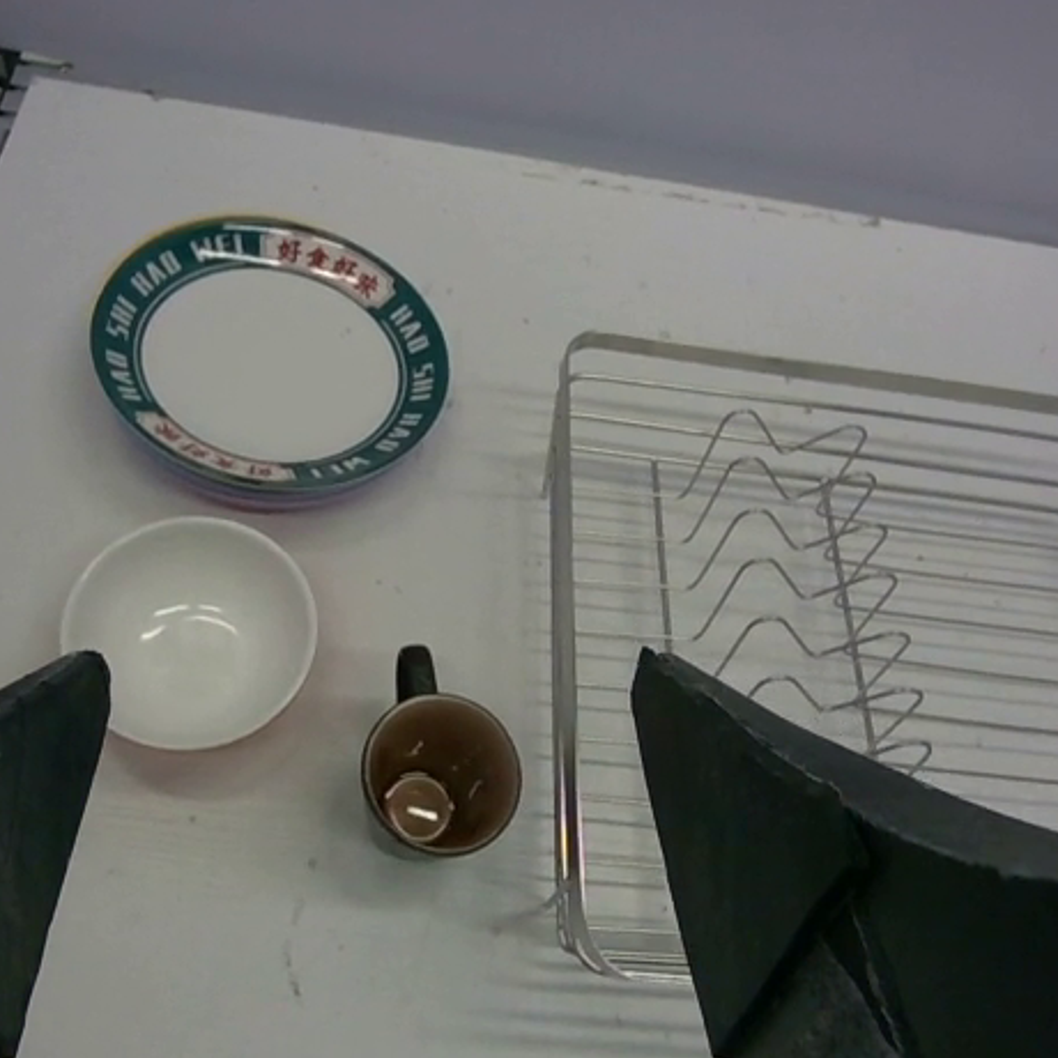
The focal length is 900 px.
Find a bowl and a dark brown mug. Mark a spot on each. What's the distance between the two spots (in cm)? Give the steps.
Bowl: at (196, 608), depth: about 45.9 cm
Dark brown mug: at (440, 764), depth: about 43.6 cm
Difference in the image plane: about 14.5 cm
Depth difference = 45.9 - 43.6 = 2.3 cm
Straight-line distance = sqrt(difference in the image plane^2 + depth difference^2) = sqrt(14.5^2 + 2.3^2) = 14.7 cm
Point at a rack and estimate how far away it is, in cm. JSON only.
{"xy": [882, 550], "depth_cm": 56.2}
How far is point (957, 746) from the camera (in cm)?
50.8
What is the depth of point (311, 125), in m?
0.667
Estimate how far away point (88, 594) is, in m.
0.426
